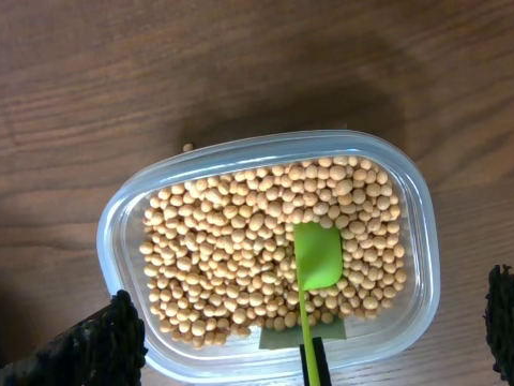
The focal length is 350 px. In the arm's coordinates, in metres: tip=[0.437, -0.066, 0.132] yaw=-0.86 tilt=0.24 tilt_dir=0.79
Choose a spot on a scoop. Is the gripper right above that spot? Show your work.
Scoop: at (317, 240)
Where the gripper would land: (304, 228)
Offset right in the picture ~ 0.006 m
Offset up in the picture ~ -0.007 m
Picture right, in the arm's axes = (cos(yaw), sin(yaw)) = (cos(-0.86), sin(-0.86)) = (0.652, -0.758)
Picture up, in the arm's axes = (-sin(yaw), cos(yaw)) = (0.758, 0.652)
Move = offset right * picture right + offset up * picture up = 0.006 * (0.652, -0.758) + (-0.007) * (0.758, 0.652) = (-0.001, -0.009) m
New position = tip + move = (0.437, -0.066) + (-0.001, -0.009) = (0.436, -0.075) m
Distance to move = sqrt((-0.001)**2 + (-0.009)**2) = 0.009 m
Lined up (within 0.02 m)? 0.009 < 0.02, so yes
